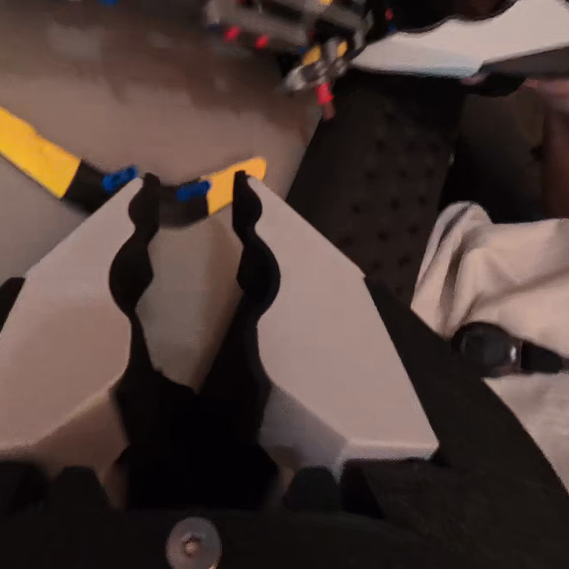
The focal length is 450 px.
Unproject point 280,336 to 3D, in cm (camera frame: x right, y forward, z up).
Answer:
(-0.2, 8.4, -0.9)

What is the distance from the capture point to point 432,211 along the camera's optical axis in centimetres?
29.0

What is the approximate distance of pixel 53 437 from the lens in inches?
2.45

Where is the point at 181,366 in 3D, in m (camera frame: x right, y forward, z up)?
(-0.044, 0.181, -0.032)

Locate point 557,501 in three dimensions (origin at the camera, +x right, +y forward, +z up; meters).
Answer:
(0.033, 0.069, -0.027)

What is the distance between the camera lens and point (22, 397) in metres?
0.066

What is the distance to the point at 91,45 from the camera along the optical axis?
15.1 cm

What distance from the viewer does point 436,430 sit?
75 millimetres

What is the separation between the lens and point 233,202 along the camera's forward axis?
0.136 m

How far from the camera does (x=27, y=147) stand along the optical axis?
0.421 feet

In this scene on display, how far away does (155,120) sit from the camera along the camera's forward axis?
171mm

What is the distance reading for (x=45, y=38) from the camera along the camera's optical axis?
5.43 inches
